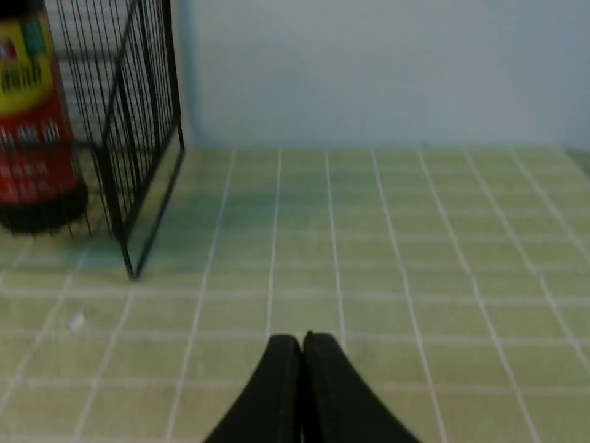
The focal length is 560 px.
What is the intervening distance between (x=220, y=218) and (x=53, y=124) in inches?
6.87

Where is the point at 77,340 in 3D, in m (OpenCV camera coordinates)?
(-0.141, 0.077, 0.359)

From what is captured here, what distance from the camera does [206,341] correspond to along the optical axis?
35.9cm

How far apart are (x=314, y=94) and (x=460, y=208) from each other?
192 millimetres

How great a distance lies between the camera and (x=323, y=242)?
0.455m

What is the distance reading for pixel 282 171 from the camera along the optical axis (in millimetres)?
562

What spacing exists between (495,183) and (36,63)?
40.8cm

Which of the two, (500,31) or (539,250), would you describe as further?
(500,31)

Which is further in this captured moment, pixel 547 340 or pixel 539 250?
pixel 539 250

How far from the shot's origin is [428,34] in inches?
21.40

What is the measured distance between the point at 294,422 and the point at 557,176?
1.757 feet

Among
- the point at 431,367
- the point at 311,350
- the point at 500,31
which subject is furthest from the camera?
the point at 500,31

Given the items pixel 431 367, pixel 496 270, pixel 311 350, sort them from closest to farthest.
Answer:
pixel 311 350 < pixel 431 367 < pixel 496 270

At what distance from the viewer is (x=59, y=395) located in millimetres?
320

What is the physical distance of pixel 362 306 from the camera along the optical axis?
15.22 inches

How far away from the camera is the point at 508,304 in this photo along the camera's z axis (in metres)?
0.389

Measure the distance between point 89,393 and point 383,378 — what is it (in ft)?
0.566

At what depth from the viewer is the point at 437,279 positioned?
0.414 m

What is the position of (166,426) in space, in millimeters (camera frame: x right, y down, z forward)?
(-70, 112, 302)

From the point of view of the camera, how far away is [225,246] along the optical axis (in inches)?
17.74

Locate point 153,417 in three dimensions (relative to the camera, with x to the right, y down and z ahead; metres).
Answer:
(-0.078, 0.109, 0.307)

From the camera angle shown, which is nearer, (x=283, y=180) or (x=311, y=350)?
(x=311, y=350)

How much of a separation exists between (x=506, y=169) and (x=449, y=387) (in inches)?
11.96
